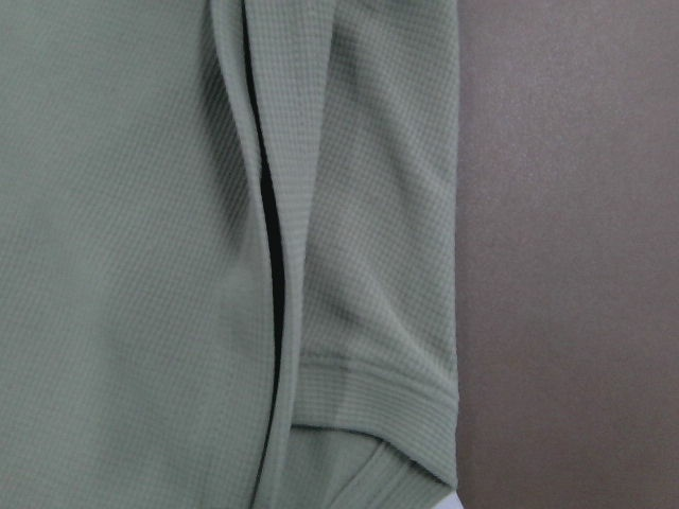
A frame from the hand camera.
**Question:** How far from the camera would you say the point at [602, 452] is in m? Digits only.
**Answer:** 0.167

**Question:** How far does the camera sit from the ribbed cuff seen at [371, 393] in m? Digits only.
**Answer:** 0.168

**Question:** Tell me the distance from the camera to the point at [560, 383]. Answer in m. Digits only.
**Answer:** 0.169

